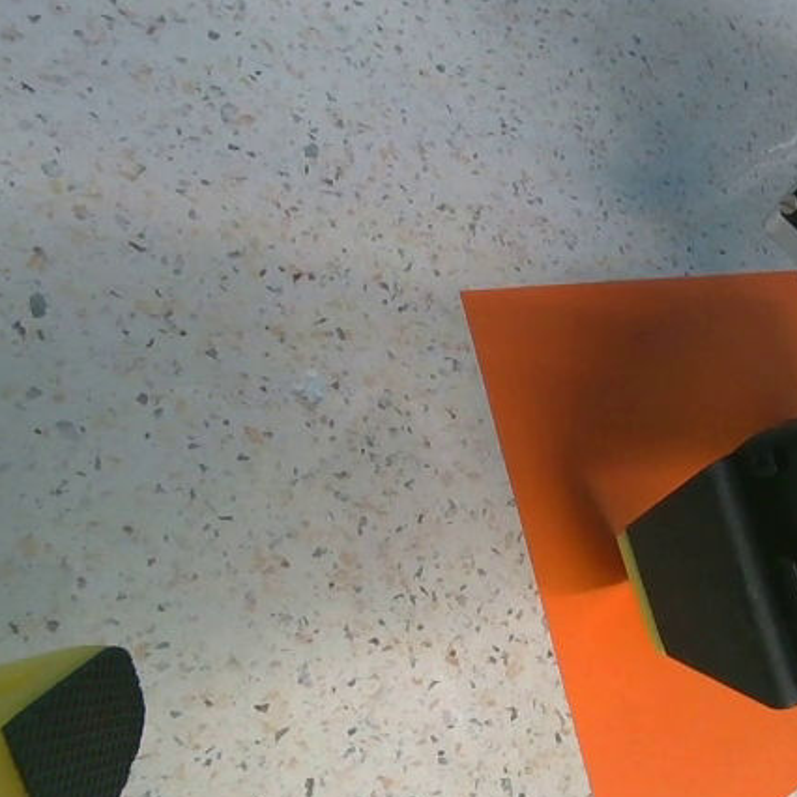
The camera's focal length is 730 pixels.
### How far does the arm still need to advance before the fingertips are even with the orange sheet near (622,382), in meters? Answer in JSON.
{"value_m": 0.164}

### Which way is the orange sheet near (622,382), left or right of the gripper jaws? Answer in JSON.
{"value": "right"}

